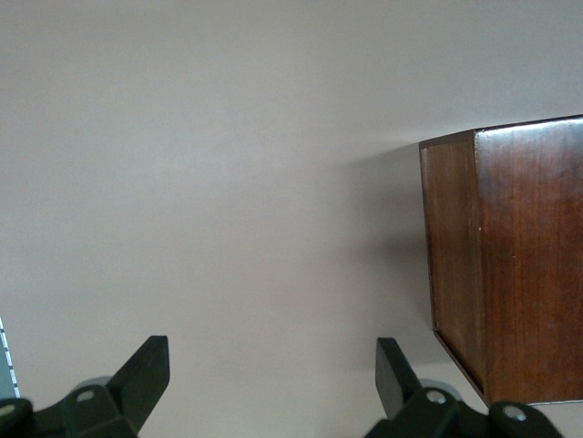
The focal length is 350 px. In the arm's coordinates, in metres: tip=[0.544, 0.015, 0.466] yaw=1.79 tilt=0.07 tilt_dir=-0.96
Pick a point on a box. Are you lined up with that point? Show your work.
Box: at (510, 274)
Going straight down, the gripper lands at: (305, 227)
Error right in the image ≈ 0.248 m
Error up in the image ≈ -0.032 m
Image right, in the arm's axes = (cos(yaw), sin(yaw)) = (cos(1.79), sin(1.79)) = (-0.217, 0.976)
Image up, in the arm's axes = (-sin(yaw), cos(yaw)) = (-0.976, -0.217)
Move = error right × image right + error up × image up = 0.248 × (-0.217, 0.976) + (-0.032) × (-0.976, -0.217) = (-0.023, 0.249) m
Target = tip + move = (0.544, 0.015) + (-0.023, 0.249) = (0.521, 0.264) m
Length of the move = √((-0.023)² + 0.249²) = 0.250 m
Lined up (within 0.02 m)? 0.250 ≥ 0.02, so no
